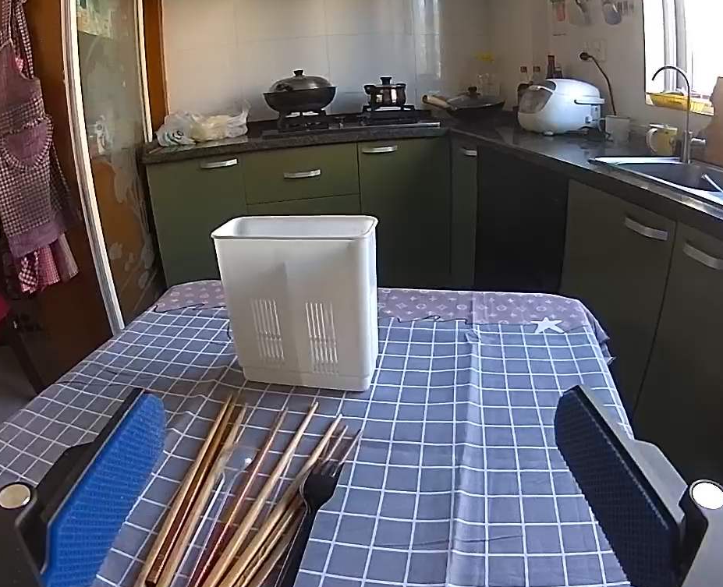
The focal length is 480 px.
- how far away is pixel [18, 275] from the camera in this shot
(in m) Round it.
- 1.25 meters or so.
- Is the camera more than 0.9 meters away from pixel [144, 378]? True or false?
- false
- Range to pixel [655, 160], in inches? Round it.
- Approximately 44 inches.
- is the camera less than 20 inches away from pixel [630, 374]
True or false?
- false
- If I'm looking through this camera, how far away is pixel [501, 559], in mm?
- Its depth is about 275 millimeters.
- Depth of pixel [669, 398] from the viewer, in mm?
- Looks like 833 millimeters.
